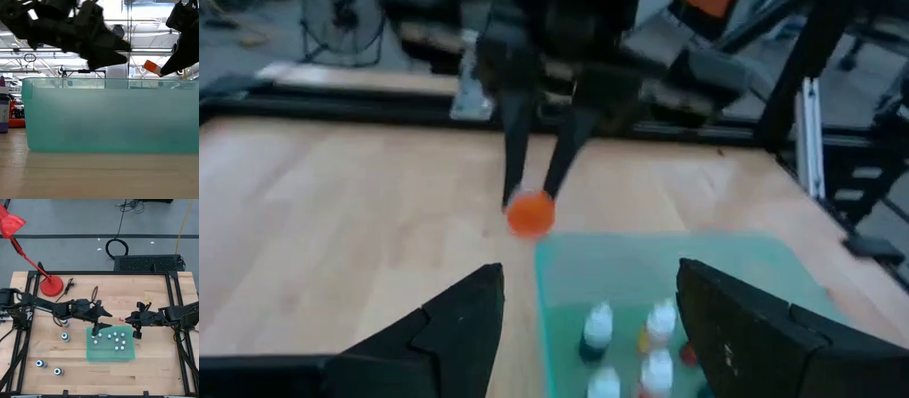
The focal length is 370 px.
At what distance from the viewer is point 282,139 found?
0.43 m

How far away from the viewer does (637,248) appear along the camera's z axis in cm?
27.2

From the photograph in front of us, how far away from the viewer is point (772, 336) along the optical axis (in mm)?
65

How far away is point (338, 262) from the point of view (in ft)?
0.98

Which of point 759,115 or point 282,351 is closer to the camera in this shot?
point 282,351

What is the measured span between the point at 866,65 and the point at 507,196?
5206mm

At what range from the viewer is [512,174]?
0.589ft

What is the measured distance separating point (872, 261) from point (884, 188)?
306 mm

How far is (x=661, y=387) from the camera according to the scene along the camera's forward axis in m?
0.21

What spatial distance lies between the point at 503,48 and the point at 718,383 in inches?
6.25

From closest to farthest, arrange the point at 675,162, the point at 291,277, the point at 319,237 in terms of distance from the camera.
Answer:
the point at 291,277, the point at 319,237, the point at 675,162

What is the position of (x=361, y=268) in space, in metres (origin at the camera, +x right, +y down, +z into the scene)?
(-0.155, 0.056, 0.296)

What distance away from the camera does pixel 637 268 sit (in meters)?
0.28

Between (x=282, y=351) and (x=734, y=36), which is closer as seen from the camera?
(x=282, y=351)

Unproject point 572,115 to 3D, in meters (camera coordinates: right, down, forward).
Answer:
(0.009, -0.041, 0.181)

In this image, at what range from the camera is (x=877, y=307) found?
0.32m

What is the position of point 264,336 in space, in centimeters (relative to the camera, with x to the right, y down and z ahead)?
(-19.3, 9.2, 24.4)

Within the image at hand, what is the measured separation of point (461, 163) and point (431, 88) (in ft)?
0.61

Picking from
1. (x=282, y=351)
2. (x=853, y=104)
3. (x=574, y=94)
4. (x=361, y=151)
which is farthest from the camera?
(x=853, y=104)

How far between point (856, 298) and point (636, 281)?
0.686 ft

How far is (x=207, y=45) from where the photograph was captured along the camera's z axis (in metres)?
2.71

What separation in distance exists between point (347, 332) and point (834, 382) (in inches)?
10.94

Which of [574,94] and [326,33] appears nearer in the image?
[574,94]
